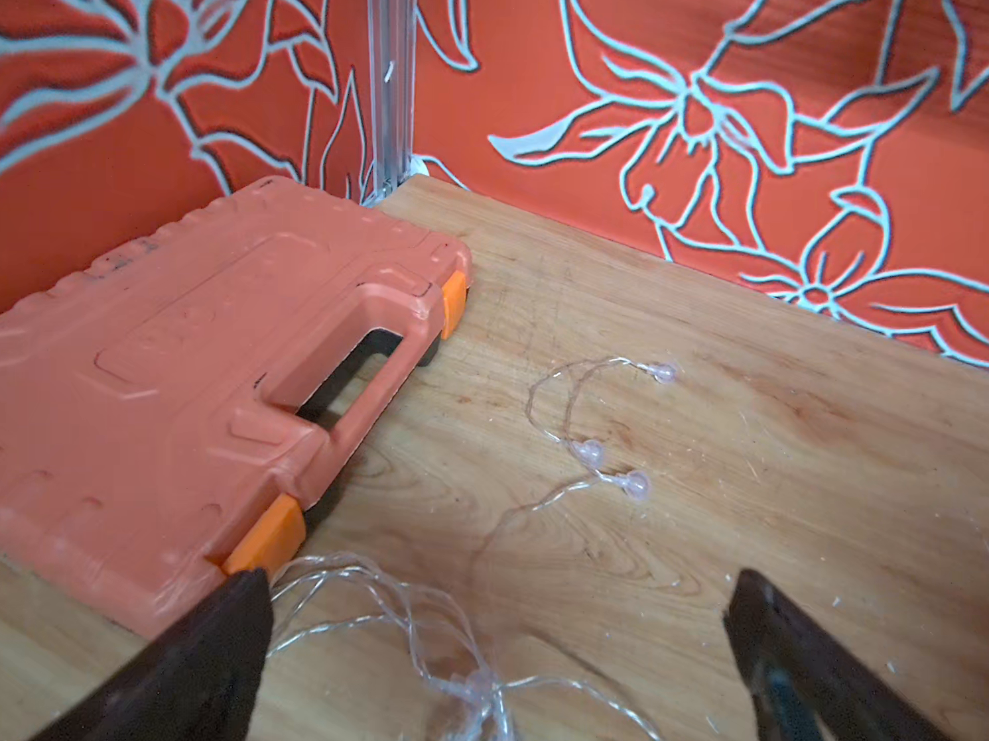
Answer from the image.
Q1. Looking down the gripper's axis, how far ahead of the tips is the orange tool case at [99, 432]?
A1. 9.5 cm

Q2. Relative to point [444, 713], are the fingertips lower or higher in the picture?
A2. higher

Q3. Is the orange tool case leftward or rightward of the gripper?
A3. left

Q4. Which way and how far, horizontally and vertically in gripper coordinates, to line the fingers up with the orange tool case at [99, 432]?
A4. left 17.7 cm and down 3.4 cm

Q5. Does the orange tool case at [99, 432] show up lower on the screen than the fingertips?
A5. no

